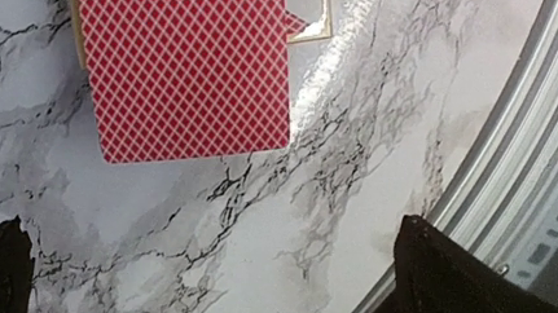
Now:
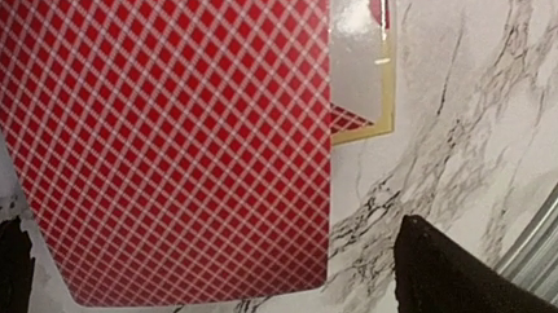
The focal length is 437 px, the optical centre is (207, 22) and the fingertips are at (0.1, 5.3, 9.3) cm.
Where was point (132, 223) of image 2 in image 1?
[159, 92]
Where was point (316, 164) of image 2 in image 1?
[278, 51]
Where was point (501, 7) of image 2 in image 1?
out of view
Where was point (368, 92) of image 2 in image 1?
[311, 4]
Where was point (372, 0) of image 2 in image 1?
out of view
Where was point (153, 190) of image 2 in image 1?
[175, 66]
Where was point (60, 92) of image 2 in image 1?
out of view
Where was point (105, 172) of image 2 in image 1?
[146, 52]
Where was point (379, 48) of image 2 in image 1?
out of view
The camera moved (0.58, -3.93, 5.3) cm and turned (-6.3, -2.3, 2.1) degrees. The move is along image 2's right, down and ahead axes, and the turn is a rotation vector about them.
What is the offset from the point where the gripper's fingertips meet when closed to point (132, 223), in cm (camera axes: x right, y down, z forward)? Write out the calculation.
Same point in image 1: (159, 92)
Lens distortion: too large to triangulate
Depth ≈ 8.3 cm
Right of the camera ≈ -1.5 cm
Down from the camera ≈ 4.1 cm
From the fingertips = (right, down, depth) − fingertips = (-1.5, 4.1, 8.3) − (0.1, 5.3, 9.3) = (-1.6, -1.2, -1.0) cm
Between the fingers? maybe
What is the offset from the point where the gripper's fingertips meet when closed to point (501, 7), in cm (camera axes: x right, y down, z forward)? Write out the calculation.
Same point in image 1: out of view, so can't triangulate
Depth ≈ 10.8 cm
Right of the camera ≈ 8.6 cm
Down from the camera ≈ -0.5 cm
From the fingertips = (right, down, depth) − fingertips = (8.6, -0.5, 10.8) − (0.1, 5.3, 9.3) = (8.5, -5.8, 1.5) cm
Between the fingers? no
